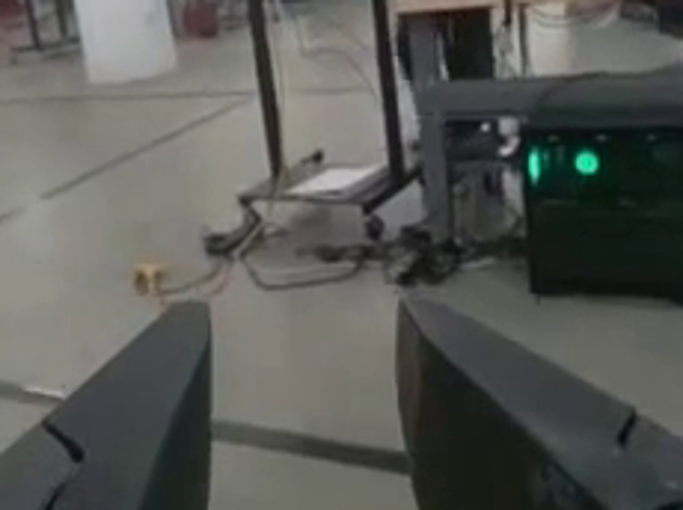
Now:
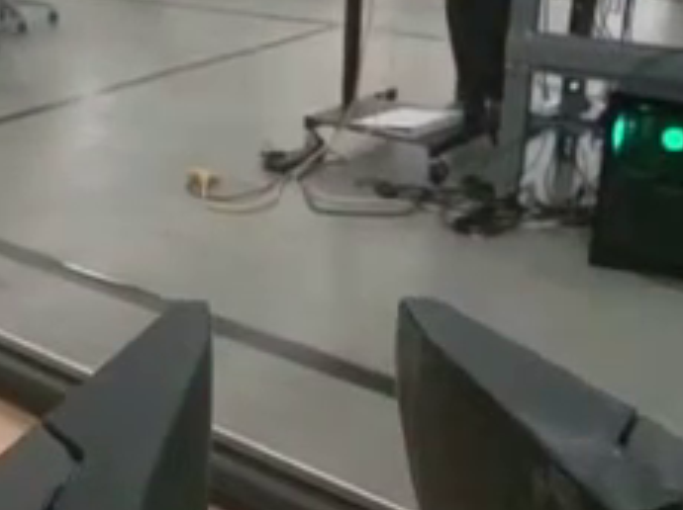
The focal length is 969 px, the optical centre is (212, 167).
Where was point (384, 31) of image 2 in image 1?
[299, 92]
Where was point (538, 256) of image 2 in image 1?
[483, 296]
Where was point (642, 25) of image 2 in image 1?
[539, 54]
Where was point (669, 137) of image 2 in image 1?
[582, 162]
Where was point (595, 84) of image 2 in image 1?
[505, 122]
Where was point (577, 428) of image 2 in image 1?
on the gripper
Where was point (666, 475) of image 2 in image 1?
on the gripper
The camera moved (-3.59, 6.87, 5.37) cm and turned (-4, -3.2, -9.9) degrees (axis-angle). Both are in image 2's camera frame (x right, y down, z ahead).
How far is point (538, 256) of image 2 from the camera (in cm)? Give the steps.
Match in image 1: (483, 296)
Lens distortion: small
Corrected for the turn = (483, 296) rotated by (4, 3.2, 9.9) degrees = (519, 279)
Shift in y = 279 - 256 = 23 px
Pixels from centre = 279 - 167 = 112 px
Depth = (focal length * move down - pixels from centre * move ahead) / shift = (969 * 6.87 - 112 * 5.37) / 23 = (6657.03 - 601.44) / 23 = 6055.59 / 23 = 263.3 cm
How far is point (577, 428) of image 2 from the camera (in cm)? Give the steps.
Match in image 1: it moves with the camera, so can't triangulate
Estimated depth: about 7.2 cm
